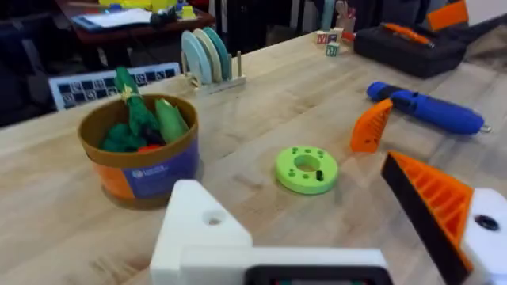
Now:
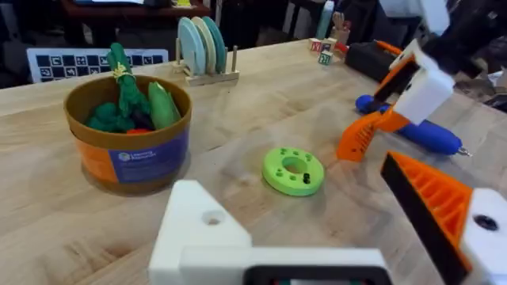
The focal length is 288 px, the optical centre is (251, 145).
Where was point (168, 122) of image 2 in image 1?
[176, 135]
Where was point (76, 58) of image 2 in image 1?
[94, 82]
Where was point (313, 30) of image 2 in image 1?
[318, 22]
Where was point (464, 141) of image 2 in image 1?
[488, 117]
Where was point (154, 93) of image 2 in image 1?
[162, 109]
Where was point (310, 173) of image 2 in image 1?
[323, 170]
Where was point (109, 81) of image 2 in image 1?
[118, 104]
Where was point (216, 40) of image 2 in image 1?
[219, 49]
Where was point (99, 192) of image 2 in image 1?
[119, 209]
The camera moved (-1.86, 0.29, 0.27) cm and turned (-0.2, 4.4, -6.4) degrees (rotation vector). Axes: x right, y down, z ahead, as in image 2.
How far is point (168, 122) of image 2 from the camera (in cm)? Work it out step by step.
Match in image 1: (176, 135)
Lens distortion: small
With the camera's turn undone = (176, 135) rotated by (0.2, -4.4, 6.4) degrees = (154, 124)
Disparity in x = 154 - 168 = -14 px
Pixels from centre = 154 - 251 = -97 px
Depth = (focal length × move right - pixels from centre × move ahead) / disparity = (288 × (-1.86) - (-97) × 0.27) / (-14) = (-535.68 - (-26.19)) / (-14) = -509.49 / (-14) = 36.4 cm
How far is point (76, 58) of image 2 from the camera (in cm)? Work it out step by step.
Match in image 1: (94, 82)
Lens distortion: small
With the camera's turn undone = (94, 82) rotated by (0.2, -4.4, 6.4) degrees = (73, 59)
Disparity in x = 73 - 76 = -3 px, too small to triangulate
Estimated depth ≈ 137.4 cm
